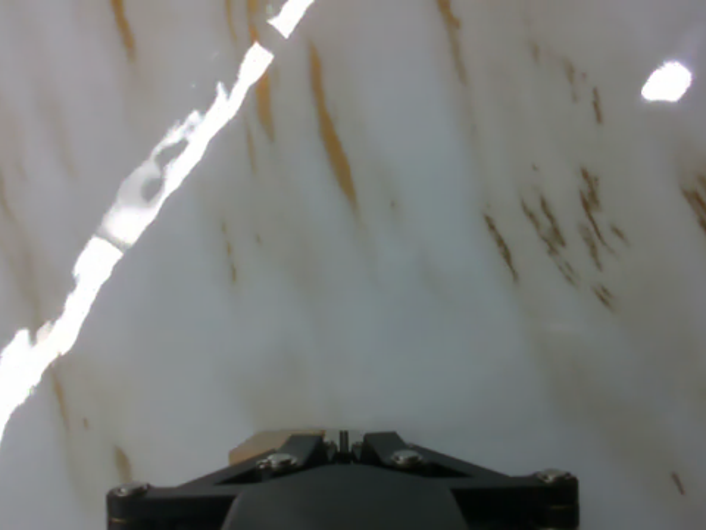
[request] Any idea how far the point at (461, 408) is from the point at (312, 339) (centimeters)?
[reply] 6.6
[request] i need the depth for the point at (477, 209)
(Unit: centimeters)
[reply] 26.3
[request] Work out how far the point at (639, 477) is from the camera's viewpoint. (Unit: centimeters)
[reply] 24.7
[request] Camera-to-point at (427, 170) range (centimeters)?
[reply] 26.8
[request] Depth reading at the point at (312, 339) (centimeters)?
[reply] 27.7
[request] What's the range from the camera to the point at (659, 496) (centimeters)?
[reply] 24.5
